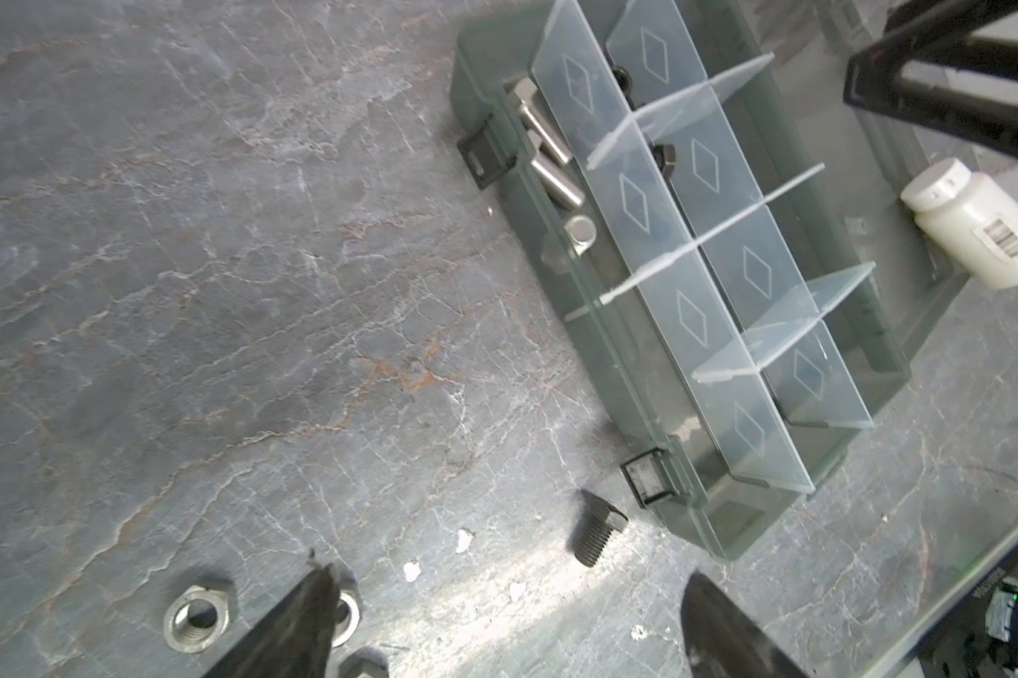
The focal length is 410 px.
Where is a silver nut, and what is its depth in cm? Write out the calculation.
Pixel: (195, 616)
Edges: (188, 653), (205, 587)
Apparent span = √((205 − 188)² + (653 − 587)²) = 68 px
True span ≈ 2.9 cm
Distance = focal length × true span / apparent span = 410 × 2.9 / 68 = 17.5 cm
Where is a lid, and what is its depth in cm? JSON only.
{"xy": [941, 179], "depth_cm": 32.8}
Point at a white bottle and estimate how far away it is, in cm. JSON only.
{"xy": [969, 215], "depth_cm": 32.6}
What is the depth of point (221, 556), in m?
0.185
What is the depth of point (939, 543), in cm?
33.4
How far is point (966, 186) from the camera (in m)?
0.327
